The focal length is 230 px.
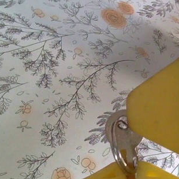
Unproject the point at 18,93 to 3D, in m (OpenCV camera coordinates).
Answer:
(-0.065, 0.004, 0.221)

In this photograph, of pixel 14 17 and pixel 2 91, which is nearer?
pixel 2 91

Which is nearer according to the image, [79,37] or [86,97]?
[86,97]

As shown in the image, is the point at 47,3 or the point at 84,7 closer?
the point at 47,3

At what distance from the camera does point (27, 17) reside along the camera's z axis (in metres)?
0.276

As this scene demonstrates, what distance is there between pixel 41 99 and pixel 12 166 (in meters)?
0.066

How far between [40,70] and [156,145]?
14.8cm

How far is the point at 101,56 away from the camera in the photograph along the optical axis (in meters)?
0.282

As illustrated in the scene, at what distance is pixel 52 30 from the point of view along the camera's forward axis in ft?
0.913

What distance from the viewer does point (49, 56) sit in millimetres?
257

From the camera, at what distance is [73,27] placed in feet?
0.960

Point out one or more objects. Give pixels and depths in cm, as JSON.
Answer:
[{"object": "small thin metal key", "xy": [124, 148], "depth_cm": 8.9}]

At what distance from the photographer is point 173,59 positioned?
0.328 metres

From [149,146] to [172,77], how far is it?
185 millimetres

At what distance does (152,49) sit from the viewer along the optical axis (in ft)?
1.061

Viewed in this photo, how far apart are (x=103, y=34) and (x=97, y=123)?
5.20 inches

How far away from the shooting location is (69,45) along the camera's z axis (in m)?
0.274

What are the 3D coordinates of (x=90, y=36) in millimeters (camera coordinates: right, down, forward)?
(3, -68, 295)
